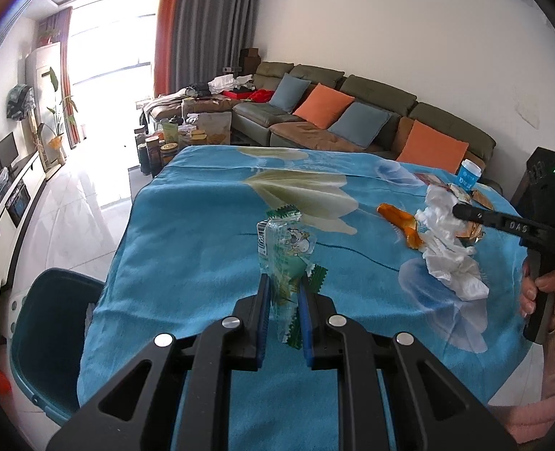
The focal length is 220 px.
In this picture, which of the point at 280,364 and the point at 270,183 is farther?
the point at 270,183

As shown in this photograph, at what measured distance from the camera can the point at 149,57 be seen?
7.382 ft

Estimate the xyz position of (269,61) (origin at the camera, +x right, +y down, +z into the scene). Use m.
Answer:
(-0.127, -2.343, 2.553)

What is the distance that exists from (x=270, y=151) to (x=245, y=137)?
174.5 cm

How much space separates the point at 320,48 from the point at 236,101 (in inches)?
44.14

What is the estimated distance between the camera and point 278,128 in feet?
5.080

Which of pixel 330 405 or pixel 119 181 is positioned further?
pixel 119 181

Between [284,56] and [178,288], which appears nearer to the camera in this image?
[178,288]

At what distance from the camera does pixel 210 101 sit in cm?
190.5

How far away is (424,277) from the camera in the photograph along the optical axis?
0.191 meters

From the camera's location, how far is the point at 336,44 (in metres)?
1.659

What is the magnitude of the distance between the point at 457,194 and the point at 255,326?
1.573 feet

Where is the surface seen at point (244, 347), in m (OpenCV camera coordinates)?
(-0.012, 0.041, 0.067)

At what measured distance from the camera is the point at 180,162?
29.8cm

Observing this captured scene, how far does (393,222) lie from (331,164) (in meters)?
0.142

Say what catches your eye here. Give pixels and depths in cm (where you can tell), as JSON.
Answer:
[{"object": "teal bin", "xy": [45, 336]}, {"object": "desk", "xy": [193, 242], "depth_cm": 18.2}, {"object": "orange wrapper", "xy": [398, 221], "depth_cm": 24.8}, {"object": "clear-and-green snack wrapper", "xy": [285, 248]}]

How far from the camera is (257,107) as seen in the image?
185.7 centimetres

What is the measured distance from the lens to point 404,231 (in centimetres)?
24.2
